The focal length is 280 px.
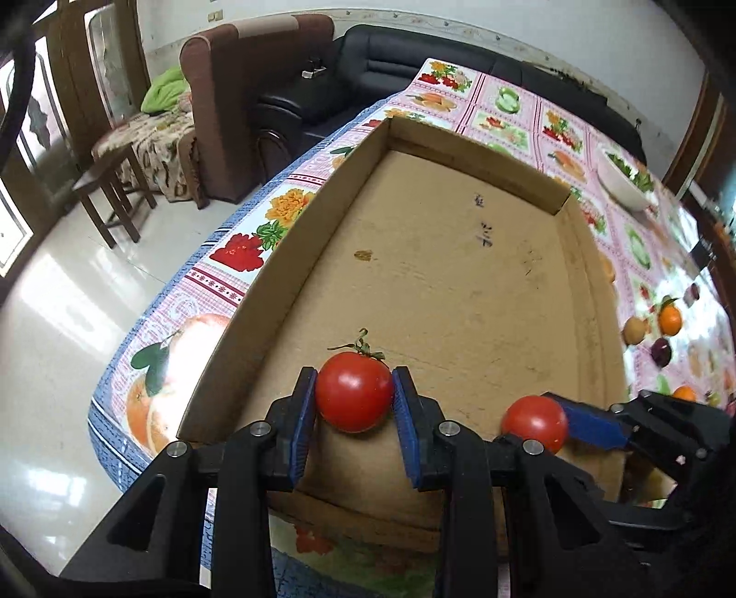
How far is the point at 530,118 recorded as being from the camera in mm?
363

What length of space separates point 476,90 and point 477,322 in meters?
0.482

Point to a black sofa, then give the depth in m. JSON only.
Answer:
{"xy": [381, 64], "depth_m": 1.083}

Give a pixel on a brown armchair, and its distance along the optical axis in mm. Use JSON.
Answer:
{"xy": [239, 92], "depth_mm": 905}

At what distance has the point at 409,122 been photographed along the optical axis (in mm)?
230

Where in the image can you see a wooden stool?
(110, 183)

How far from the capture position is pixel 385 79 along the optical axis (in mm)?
1102

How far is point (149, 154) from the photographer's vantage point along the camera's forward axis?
113.3 centimetres

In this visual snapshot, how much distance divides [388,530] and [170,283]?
0.193 meters

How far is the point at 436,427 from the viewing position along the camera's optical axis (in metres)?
0.077

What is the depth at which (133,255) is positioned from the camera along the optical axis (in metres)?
1.176

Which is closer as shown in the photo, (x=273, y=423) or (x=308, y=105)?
(x=273, y=423)

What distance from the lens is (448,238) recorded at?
0.631 feet

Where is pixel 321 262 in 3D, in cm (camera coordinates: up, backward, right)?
(2.4, -17.2, -2.0)

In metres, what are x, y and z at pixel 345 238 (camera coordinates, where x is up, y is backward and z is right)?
(0.042, -0.185, -0.006)

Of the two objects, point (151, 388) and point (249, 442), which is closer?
point (249, 442)

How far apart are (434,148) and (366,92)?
128.7 cm

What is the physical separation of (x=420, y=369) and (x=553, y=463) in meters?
0.089

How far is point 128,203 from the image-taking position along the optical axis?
127.5cm

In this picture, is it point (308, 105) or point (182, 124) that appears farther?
point (182, 124)
